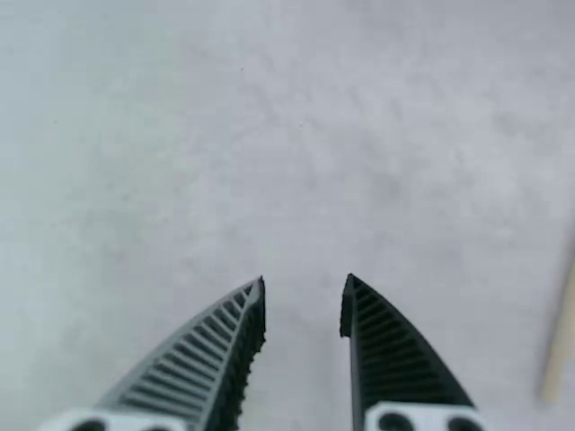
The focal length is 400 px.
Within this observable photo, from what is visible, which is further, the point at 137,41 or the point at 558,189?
the point at 137,41

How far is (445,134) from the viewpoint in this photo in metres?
0.15

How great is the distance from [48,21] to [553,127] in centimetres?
23.8

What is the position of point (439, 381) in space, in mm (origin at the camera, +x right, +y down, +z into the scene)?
(31, 33, 82)

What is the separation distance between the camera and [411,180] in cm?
15.4

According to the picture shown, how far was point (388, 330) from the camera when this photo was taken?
0.10 metres

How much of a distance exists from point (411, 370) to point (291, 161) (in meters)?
0.10

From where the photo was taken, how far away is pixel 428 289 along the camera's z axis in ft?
0.49

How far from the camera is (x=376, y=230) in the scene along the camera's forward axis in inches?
6.10

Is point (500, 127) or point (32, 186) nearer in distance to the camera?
point (500, 127)

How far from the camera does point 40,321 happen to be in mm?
190

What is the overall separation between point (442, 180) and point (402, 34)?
0.199 feet

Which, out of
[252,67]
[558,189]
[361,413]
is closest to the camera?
[361,413]

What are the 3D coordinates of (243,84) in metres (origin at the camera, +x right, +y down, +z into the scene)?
(-0.019, -0.057, 0.176)

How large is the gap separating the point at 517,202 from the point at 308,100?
8.8cm

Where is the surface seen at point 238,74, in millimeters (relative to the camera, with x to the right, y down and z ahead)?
(-22, -62, 178)

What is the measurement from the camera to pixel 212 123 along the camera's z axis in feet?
0.58

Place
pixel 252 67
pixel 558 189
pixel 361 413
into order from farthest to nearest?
1. pixel 252 67
2. pixel 558 189
3. pixel 361 413

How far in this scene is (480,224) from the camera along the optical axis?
0.15m

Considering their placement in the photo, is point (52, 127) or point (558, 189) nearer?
point (558, 189)

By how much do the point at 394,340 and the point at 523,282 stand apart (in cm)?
7.3

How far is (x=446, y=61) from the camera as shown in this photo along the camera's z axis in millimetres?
155

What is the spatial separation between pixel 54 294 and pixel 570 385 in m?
0.21
